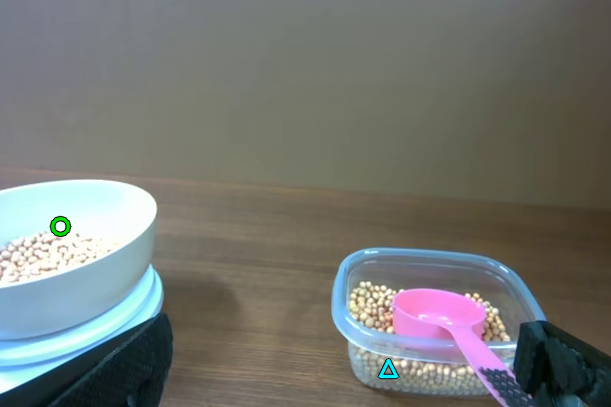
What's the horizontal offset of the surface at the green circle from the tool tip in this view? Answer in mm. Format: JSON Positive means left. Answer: {"left_mm": 285}
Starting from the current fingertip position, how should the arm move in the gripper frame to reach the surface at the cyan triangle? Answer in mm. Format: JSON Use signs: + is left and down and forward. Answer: {"left_mm": -27, "down_mm": 149, "forward_mm": 120}
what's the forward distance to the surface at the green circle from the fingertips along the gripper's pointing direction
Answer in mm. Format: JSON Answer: {"answer_mm": 239}
